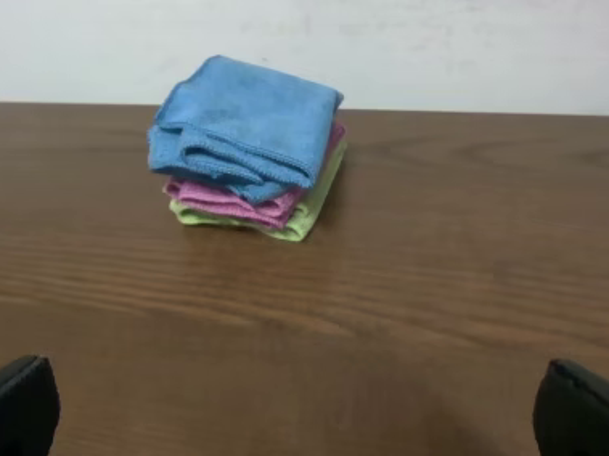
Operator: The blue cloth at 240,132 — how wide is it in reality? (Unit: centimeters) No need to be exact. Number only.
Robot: 13
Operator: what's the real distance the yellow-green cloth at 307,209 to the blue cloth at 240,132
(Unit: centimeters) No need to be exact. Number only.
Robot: 8
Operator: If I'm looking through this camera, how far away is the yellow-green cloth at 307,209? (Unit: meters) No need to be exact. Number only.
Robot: 0.41
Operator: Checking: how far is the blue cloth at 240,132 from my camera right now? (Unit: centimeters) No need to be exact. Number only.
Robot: 38
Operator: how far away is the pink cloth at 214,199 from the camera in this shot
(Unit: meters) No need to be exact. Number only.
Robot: 0.40
